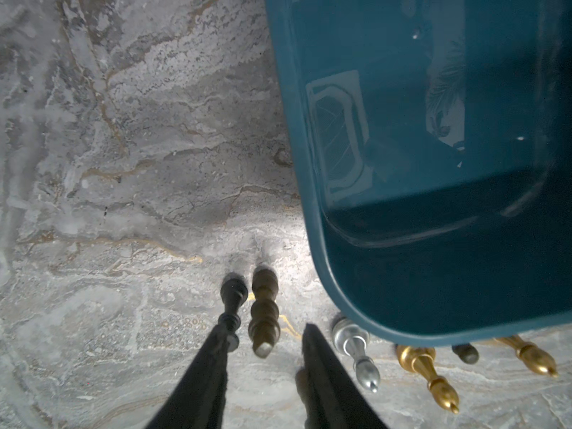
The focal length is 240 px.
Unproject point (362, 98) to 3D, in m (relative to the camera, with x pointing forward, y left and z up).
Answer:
(0.134, -0.042, 0.061)

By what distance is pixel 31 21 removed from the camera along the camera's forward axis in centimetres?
11.3

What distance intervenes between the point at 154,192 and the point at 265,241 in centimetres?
7.4

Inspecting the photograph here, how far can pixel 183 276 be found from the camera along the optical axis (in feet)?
0.515

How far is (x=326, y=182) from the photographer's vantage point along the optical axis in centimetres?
14.5

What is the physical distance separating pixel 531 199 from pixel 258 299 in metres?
0.169

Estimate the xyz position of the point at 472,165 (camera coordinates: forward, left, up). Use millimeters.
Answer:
(150, -110, 28)

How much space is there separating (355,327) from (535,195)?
129 mm

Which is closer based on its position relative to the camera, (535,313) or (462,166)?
(535,313)

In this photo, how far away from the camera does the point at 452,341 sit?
101mm

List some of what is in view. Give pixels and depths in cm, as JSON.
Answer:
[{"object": "storage box", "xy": [448, 282], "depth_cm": 12.4}, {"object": "tabletop", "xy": [78, 185], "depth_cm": 13.6}]

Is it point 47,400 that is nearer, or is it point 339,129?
point 339,129

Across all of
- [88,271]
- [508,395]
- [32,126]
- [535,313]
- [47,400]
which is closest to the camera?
[535,313]

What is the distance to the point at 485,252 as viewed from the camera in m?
0.140

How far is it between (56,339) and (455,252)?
0.266 m

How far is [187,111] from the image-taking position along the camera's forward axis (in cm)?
13.1

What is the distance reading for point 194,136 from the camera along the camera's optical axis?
0.443 feet

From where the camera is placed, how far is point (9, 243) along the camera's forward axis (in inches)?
5.57
